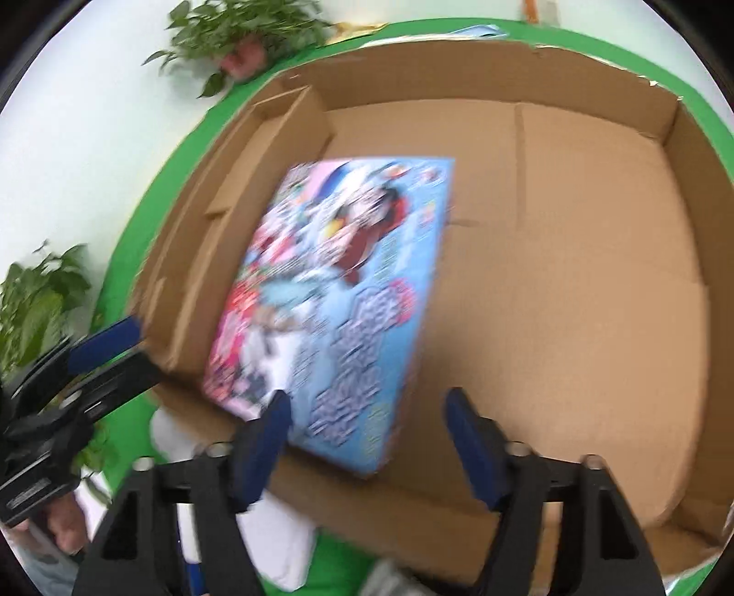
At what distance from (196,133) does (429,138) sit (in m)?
0.699

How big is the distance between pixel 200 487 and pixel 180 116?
0.905 metres

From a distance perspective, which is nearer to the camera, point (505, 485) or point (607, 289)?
point (505, 485)

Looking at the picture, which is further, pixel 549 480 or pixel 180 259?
pixel 180 259

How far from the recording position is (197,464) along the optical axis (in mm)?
65

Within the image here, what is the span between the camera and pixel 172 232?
0.680ft

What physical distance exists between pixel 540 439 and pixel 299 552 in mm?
203

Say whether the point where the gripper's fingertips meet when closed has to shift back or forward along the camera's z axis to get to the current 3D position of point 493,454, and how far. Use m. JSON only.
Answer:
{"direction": "back", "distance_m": 0.055}

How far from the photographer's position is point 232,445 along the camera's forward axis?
78 mm

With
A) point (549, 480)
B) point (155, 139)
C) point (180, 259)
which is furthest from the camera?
point (155, 139)

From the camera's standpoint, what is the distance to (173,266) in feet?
0.687

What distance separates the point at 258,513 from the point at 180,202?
0.963 feet

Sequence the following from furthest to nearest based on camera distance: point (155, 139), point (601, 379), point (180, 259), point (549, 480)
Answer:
point (155, 139) > point (180, 259) > point (601, 379) > point (549, 480)

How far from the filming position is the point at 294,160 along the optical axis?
223 millimetres

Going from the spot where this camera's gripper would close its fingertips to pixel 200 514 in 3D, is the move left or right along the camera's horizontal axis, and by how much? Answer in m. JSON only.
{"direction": "left", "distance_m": 0.043}

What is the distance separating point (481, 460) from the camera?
7.4 cm

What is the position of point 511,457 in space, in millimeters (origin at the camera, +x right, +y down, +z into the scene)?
(44, 43, 71)

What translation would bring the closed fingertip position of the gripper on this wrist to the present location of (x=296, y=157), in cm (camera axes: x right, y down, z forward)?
(-6.6, -18.3, 9.6)

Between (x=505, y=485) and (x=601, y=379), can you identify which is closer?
(x=505, y=485)

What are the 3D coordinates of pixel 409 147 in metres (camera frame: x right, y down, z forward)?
(0.041, -0.166, 0.238)

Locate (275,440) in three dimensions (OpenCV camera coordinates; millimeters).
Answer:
(-33, 45, 94)

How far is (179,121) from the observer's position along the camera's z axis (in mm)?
520

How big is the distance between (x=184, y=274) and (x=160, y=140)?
65.6 cm

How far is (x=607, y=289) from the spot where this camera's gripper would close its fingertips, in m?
0.188

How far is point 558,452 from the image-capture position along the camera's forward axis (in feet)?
0.460

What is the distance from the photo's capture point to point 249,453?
0.248ft

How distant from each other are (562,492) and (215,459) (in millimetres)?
108
